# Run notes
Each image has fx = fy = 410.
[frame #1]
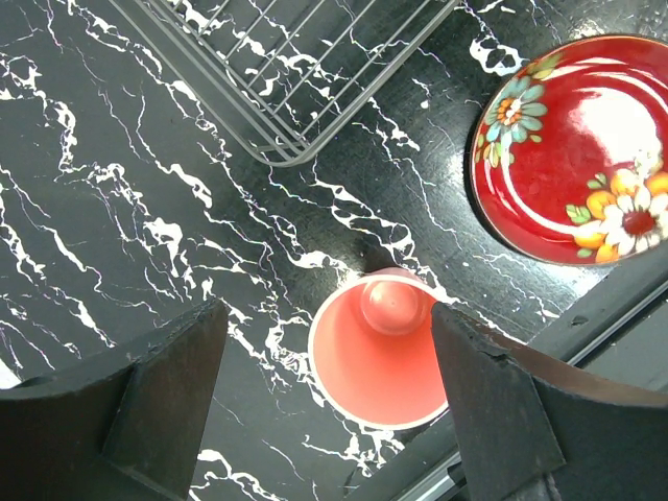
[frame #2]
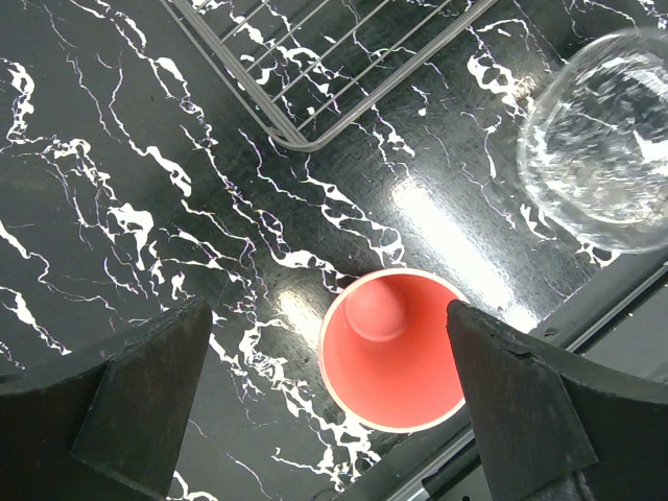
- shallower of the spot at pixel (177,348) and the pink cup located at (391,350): spot at pixel (177,348)
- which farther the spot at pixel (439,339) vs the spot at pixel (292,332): spot at pixel (292,332)
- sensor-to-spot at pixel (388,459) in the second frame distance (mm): 350
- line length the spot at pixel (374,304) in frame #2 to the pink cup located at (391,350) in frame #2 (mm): 39
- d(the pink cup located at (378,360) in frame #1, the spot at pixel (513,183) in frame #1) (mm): 169
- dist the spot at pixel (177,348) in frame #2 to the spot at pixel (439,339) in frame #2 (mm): 197
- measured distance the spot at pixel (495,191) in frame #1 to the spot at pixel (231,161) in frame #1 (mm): 222
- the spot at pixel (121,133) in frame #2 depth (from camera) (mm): 335
